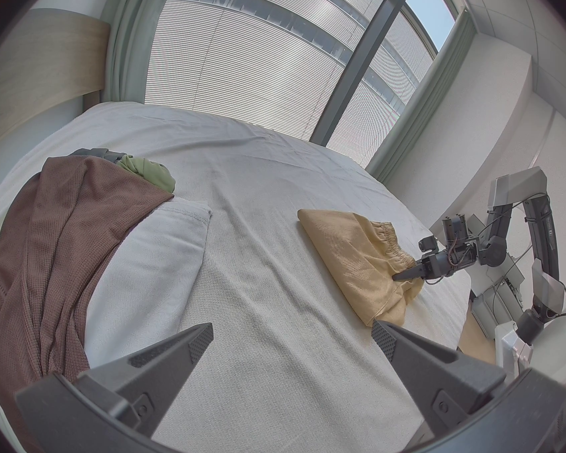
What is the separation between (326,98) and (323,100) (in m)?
0.028

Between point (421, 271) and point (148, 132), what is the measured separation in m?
0.831

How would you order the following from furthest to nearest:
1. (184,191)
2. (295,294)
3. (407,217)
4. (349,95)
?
(349,95), (407,217), (184,191), (295,294)

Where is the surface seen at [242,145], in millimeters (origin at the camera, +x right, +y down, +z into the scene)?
(-152, -302, 605)

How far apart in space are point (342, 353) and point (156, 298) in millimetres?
237

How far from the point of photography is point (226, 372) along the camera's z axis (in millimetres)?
133

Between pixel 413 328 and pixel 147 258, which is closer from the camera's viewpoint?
pixel 147 258

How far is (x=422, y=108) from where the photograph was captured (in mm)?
1296

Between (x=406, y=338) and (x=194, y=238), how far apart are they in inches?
9.63

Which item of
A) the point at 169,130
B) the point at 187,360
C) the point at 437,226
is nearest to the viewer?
the point at 187,360

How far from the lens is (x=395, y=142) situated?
4.998 ft

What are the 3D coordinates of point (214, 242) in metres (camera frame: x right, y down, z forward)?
(-0.105, 0.023, 0.253)

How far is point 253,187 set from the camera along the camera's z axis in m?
0.411

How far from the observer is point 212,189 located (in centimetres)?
34.6

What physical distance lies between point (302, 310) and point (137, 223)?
0.810 ft

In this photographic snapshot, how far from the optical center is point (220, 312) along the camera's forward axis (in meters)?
0.182

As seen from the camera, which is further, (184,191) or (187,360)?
(184,191)

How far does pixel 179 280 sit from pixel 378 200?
89.5 cm

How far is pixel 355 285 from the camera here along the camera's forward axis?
0.250 metres

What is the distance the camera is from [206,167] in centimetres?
39.8

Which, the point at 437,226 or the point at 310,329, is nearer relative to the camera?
the point at 310,329

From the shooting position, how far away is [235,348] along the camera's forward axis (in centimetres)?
15.6

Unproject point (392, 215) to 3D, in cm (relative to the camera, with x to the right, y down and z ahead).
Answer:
(51.0, -5.6, 71.9)
